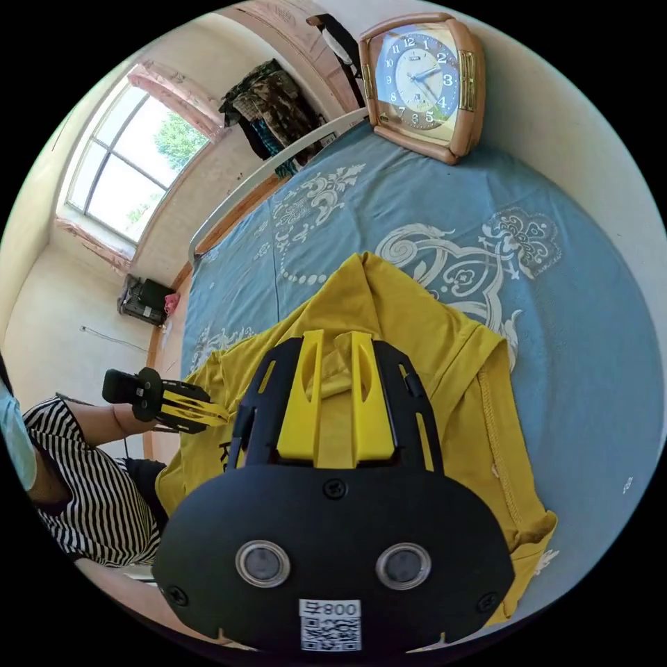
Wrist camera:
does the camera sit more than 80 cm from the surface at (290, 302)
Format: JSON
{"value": false}

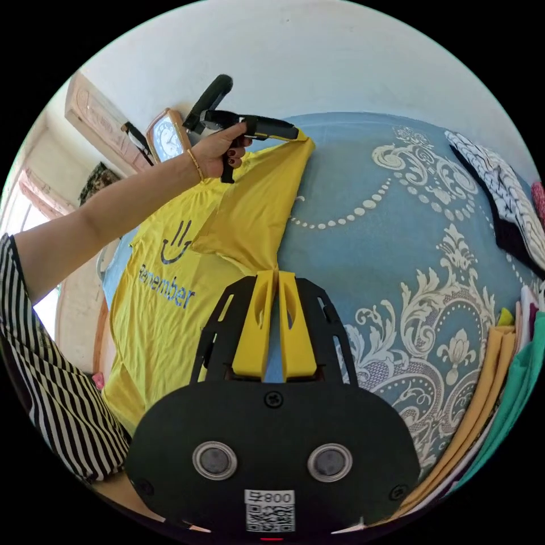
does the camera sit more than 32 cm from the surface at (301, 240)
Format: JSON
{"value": false}

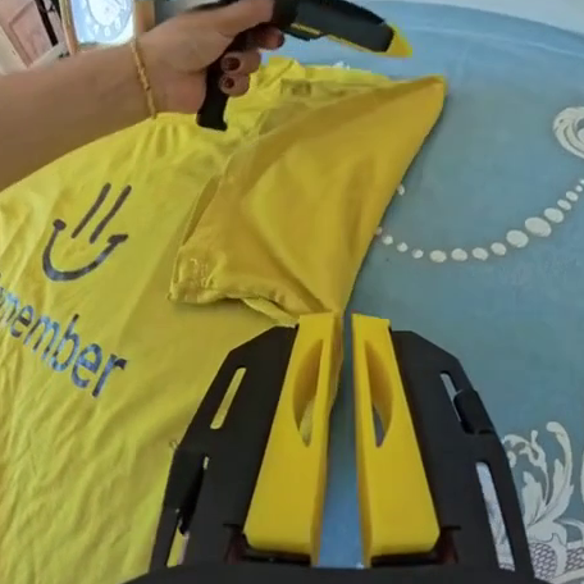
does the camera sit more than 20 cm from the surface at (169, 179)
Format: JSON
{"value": true}

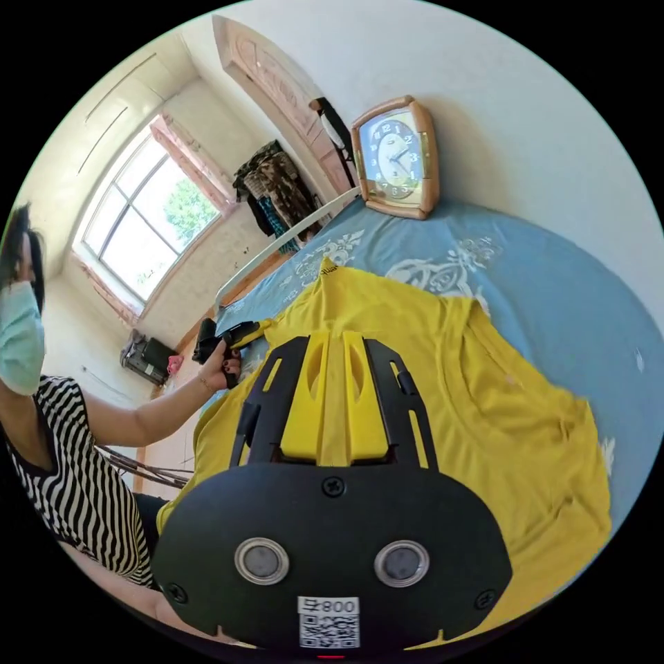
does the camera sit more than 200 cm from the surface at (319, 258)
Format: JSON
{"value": false}

